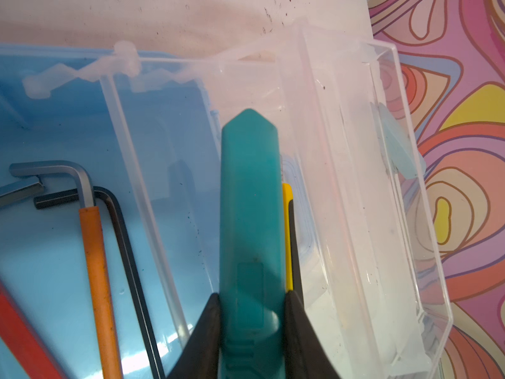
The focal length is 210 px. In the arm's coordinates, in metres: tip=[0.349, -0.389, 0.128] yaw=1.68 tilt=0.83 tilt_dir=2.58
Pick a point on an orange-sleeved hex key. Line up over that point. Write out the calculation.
Orange-sleeved hex key: pixel (44, 167)
Going straight down, the gripper lands at: (173, 266)
Error right in the image ≈ -0.089 m
Error up in the image ≈ 0.070 m
Image right, in the arm's axes = (cos(yaw), sin(yaw)) = (cos(1.68), sin(1.68)) = (-0.109, 0.994)
Image up, in the arm's axes = (-sin(yaw), cos(yaw)) = (-0.994, -0.109)
Move = error right × image right + error up × image up = -0.089 × (-0.109, 0.994) + 0.070 × (-0.994, -0.109) = (-0.060, -0.096) m
Goal = tip + move = (0.349, -0.389) + (-0.060, -0.096) = (0.289, -0.485) m
Distance to move = √((-0.060)² + (-0.096)²) = 0.113 m
Lined up to begin with (within 0.02 m)? 0.113 ≥ 0.02, so no
